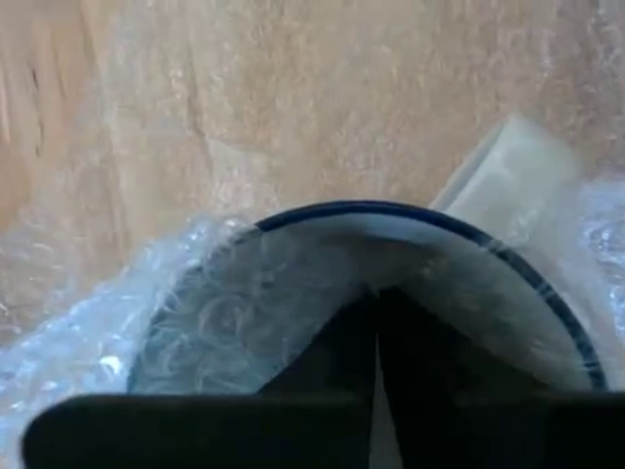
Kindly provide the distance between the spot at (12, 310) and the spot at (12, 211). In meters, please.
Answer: 0.045 m
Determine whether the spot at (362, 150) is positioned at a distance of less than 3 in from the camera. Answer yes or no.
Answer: no
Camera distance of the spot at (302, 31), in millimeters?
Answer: 174 mm
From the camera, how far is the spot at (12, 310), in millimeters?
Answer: 203 mm
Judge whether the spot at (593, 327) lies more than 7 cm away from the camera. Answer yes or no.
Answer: yes
